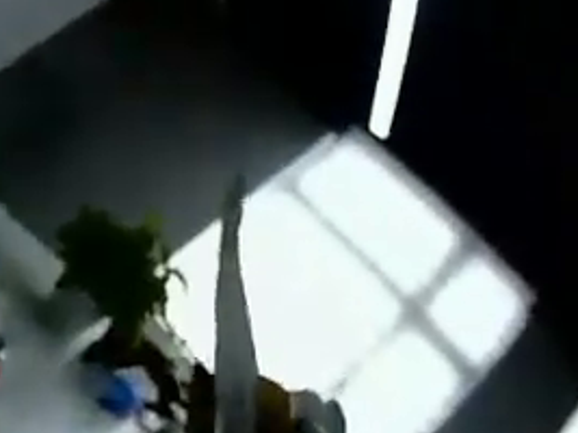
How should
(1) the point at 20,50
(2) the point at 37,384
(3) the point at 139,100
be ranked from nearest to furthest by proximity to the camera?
(2) the point at 37,384 → (1) the point at 20,50 → (3) the point at 139,100

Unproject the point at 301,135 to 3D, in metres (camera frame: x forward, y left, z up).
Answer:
(2.959, -0.091, 0.525)

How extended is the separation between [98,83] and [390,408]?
9.291ft

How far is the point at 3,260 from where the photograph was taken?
95.9 centimetres

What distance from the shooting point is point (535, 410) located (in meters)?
2.186

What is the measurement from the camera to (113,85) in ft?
9.859

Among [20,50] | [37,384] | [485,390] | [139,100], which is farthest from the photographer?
[139,100]

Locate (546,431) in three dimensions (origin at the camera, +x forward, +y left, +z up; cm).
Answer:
(212.4, -152.6, -117.2)

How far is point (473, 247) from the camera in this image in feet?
8.567

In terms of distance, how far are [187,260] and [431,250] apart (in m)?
1.429

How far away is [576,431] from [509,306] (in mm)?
902

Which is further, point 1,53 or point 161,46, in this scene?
point 161,46

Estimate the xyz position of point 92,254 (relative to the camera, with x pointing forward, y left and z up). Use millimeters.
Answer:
(1041, 476, -89)

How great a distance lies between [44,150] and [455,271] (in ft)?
8.968

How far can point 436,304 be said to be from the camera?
2.469m

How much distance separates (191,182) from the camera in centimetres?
278.0

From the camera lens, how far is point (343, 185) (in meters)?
2.782

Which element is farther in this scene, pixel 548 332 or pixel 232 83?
pixel 232 83

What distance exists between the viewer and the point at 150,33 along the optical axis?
3211 millimetres

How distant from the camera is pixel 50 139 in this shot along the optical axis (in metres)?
2.803

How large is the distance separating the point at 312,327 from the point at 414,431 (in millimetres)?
794

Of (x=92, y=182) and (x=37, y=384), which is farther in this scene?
(x=92, y=182)

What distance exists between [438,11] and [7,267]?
2.464 m
